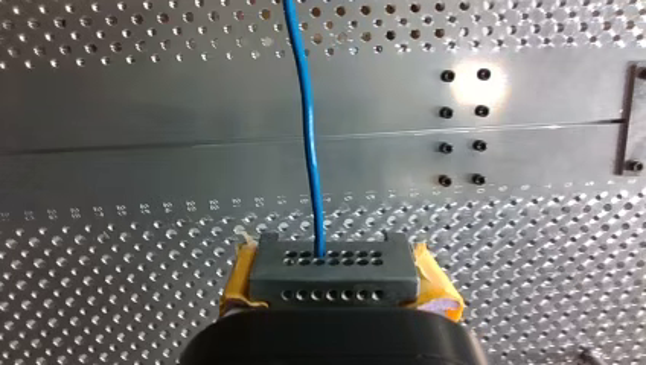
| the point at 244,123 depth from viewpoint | 38.8 centimeters |
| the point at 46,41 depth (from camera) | 36.3 centimeters |
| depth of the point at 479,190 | 41.5 centimeters |
